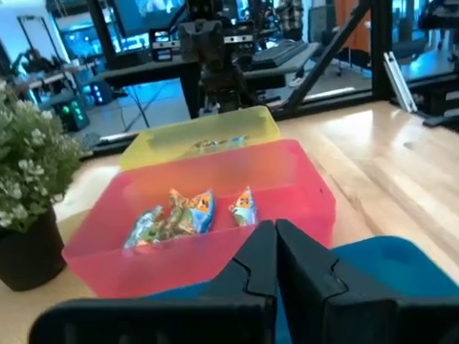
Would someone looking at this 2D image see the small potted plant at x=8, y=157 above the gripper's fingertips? yes
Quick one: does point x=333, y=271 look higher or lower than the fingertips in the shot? lower
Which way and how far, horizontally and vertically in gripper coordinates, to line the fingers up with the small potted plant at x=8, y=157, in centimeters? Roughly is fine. 24 centimeters to the left and 3 centimeters down
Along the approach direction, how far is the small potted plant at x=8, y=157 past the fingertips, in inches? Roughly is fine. around 7 inches
